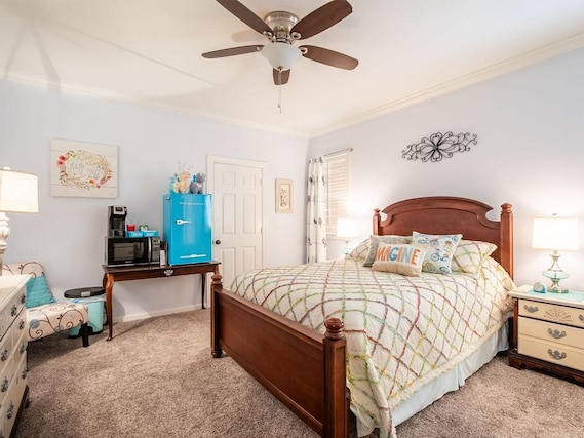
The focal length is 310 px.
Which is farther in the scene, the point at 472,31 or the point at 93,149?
the point at 93,149

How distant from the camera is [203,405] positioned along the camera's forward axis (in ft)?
6.55

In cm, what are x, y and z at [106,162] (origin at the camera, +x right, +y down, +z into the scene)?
(-214, -65, 356)

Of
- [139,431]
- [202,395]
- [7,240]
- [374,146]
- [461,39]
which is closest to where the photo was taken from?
[139,431]

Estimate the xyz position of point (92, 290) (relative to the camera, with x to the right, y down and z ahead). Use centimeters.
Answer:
(-208, 75, 324)

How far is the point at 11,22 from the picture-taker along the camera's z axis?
7.58 feet

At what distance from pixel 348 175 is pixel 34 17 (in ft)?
12.0

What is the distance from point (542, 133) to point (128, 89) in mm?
4204

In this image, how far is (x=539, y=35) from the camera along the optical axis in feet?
8.10

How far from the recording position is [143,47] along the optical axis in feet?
8.64

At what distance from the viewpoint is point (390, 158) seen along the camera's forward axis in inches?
157

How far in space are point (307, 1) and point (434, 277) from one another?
222 cm

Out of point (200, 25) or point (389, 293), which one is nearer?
point (389, 293)

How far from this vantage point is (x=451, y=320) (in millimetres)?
2029

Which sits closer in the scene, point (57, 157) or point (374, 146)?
point (57, 157)

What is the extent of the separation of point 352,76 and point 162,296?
3.45 m

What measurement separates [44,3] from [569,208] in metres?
4.28

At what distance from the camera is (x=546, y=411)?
73.3 inches

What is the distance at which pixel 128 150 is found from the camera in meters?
3.72

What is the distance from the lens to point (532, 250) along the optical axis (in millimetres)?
2777

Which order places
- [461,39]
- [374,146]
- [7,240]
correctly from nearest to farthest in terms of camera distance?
[461,39] → [7,240] → [374,146]

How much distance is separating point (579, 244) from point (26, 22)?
15.3ft

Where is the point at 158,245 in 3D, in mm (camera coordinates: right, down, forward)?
(-1488, 298, 3447)
